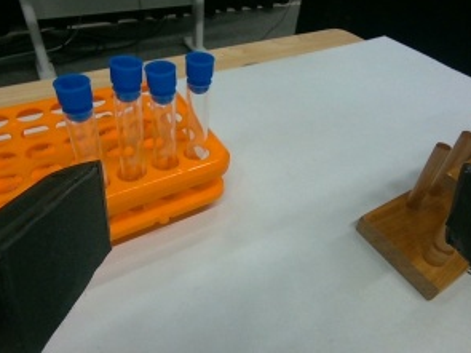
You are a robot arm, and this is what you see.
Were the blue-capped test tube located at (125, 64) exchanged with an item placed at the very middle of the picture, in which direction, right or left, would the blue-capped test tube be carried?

right

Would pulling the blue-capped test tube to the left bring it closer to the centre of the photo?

no

